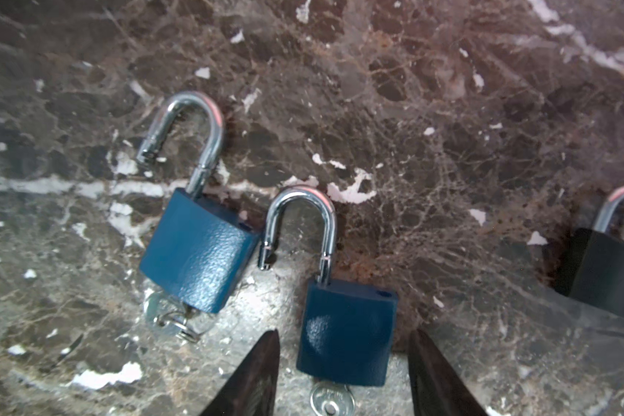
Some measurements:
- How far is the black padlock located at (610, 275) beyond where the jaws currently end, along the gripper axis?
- 1.5 cm
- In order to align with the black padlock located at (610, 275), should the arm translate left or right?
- right
